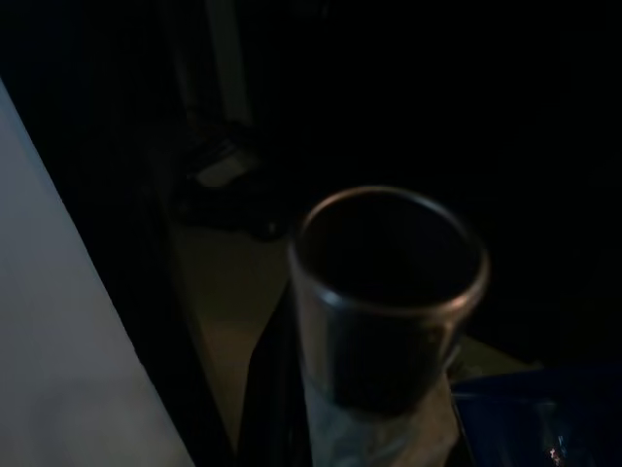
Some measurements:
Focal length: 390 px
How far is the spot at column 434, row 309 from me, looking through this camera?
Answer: Roughly 4.8 cm.
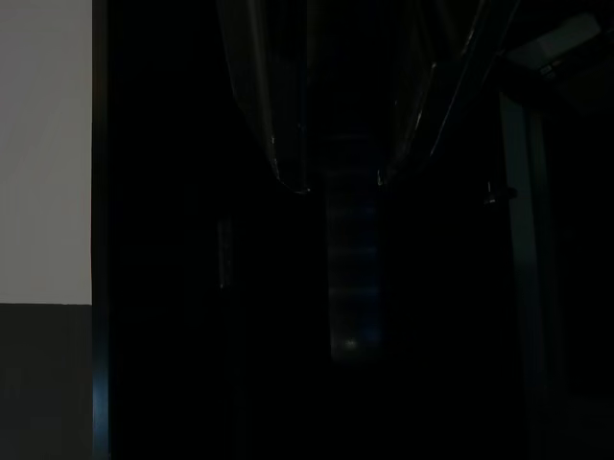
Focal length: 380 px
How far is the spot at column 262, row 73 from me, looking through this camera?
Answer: Roughly 6.4 cm.
